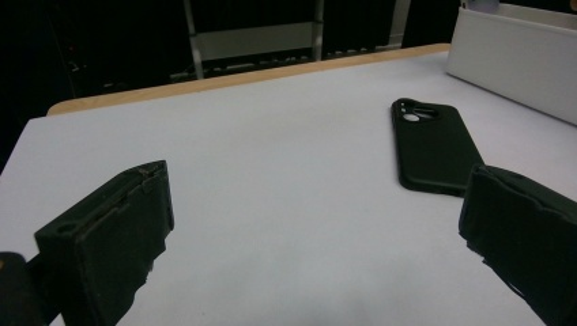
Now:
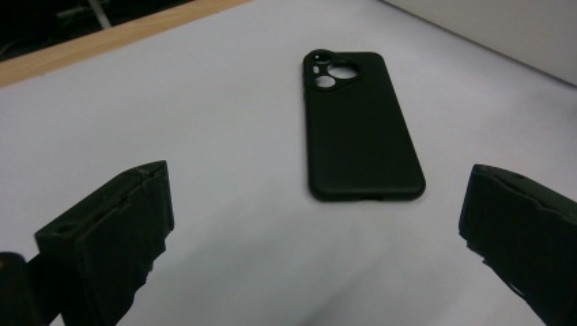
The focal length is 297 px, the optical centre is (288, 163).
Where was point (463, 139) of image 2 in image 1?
[529, 169]
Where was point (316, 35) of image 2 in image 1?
[401, 92]
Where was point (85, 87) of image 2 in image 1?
[229, 102]
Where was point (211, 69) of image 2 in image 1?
[320, 103]
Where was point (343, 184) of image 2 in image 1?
[428, 177]
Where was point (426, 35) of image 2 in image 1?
[494, 102]
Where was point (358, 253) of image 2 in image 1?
[440, 224]
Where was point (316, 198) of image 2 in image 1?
[405, 188]
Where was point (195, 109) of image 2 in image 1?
[309, 123]
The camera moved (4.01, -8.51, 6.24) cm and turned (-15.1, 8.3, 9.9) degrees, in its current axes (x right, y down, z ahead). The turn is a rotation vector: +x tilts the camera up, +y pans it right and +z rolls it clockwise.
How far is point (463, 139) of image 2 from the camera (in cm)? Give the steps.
Match in image 1: (529, 169)
Lens distortion: small
Without the rotation = (529, 169) rotated by (15.1, -8.3, -9.9) degrees = (465, 56)
Parallax in y = 56 - 139 = -83 px
Pixels from centre = 56 - 163 = -107 px
Depth = (focal length * move down - pixels from centre * move ahead) / parallax = (297 * (-8.51) - (-107) * 6.24) / (-83) = (-2527.47 - (-667.68)) / (-83) = -1859.79 / (-83) = 22.4 cm
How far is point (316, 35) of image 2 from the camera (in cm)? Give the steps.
Match in image 1: (401, 92)
Lens distortion: small
Without the rotation = (401, 92) rotated by (15.1, -8.3, -9.9) degrees = (342, -10)
Parallax in y = -10 - 35 = -45 px
Pixels from centre = -10 - 163 = -173 px
Depth = (focal length * move down - pixels from centre * move ahead) / parallax = (297 * (-8.51) - (-173) * 6.24) / (-45) = (-2527.47 - (-1079.52)) / (-45) = -1447.95 / (-45) = 32.2 cm
